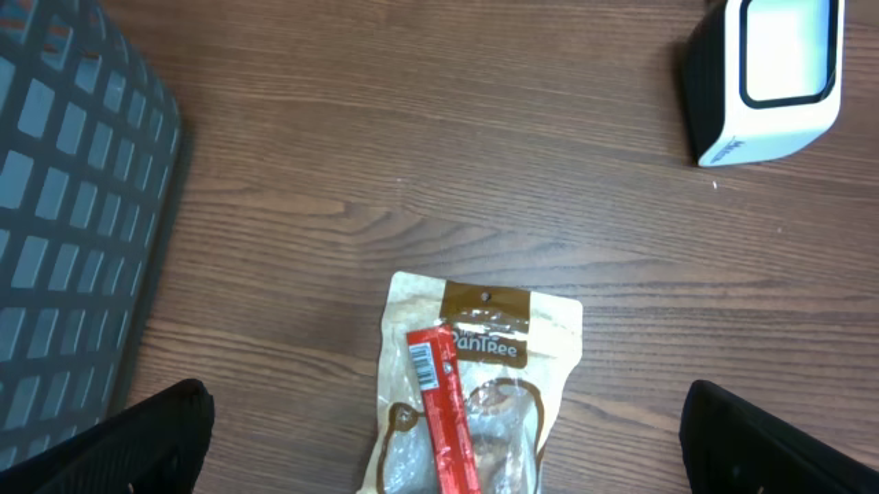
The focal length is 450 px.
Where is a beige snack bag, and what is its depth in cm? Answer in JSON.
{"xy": [517, 327], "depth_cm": 34.6}
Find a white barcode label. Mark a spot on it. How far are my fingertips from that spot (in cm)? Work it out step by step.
Where the fingertips would meet: at (436, 406), depth: about 9.5 cm
White barcode label: at (419, 350), depth: about 32.7 cm
Ahead = object depth - fingertip depth = 32.7 - 9.5 = 23.2 cm
Right of the fingertips: about -1.5 cm
Down from the fingertips: about 4.1 cm
Total distance = sqrt(ahead^2 + right^2 + down^2) = sqrt(23.2^2 + (-1.5)^2 + 4.1^2) = 23.6 cm
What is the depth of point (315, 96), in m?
0.396
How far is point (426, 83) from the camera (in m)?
0.399
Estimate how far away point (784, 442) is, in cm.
6.6
